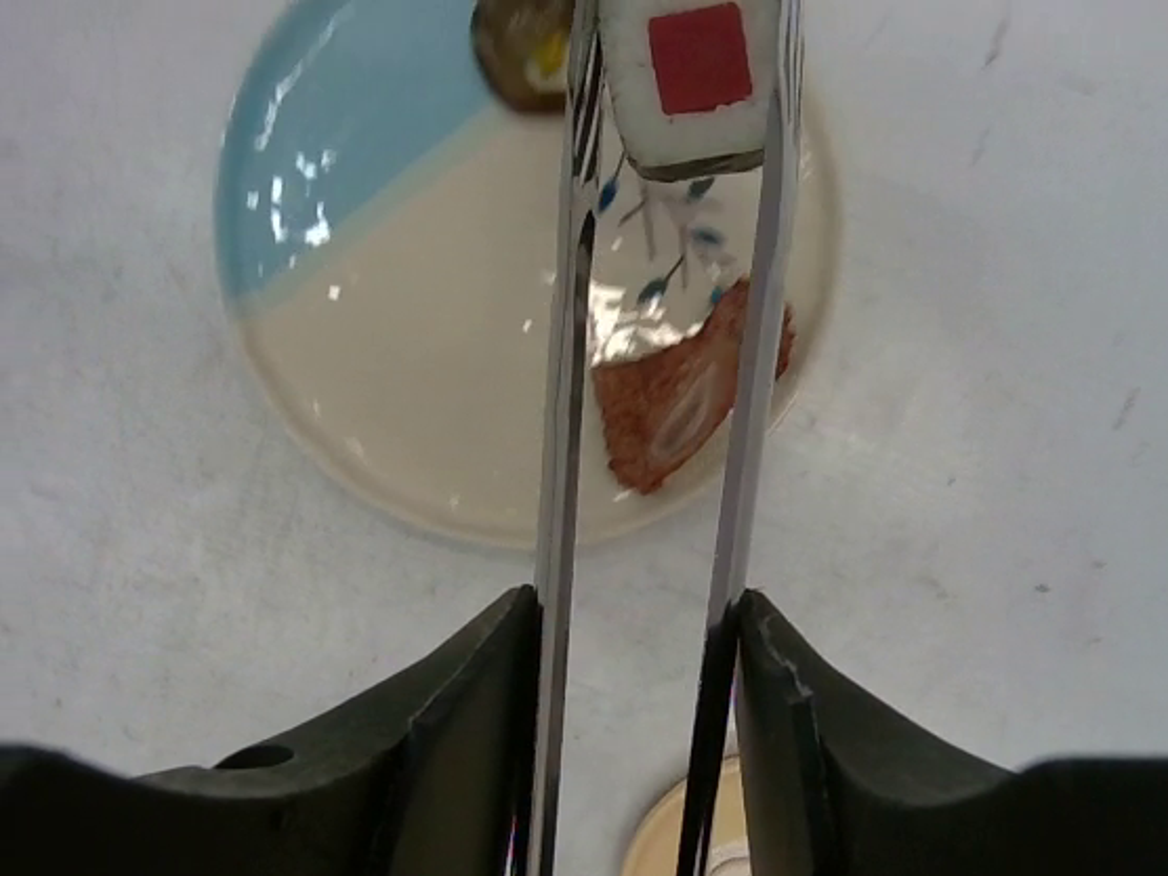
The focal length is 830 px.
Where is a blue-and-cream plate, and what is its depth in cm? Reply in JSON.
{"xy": [387, 200], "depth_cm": 27.6}
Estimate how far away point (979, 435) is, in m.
0.289
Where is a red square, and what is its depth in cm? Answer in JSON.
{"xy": [700, 53], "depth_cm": 17.1}
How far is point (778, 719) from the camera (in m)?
0.089
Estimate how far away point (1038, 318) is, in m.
0.285
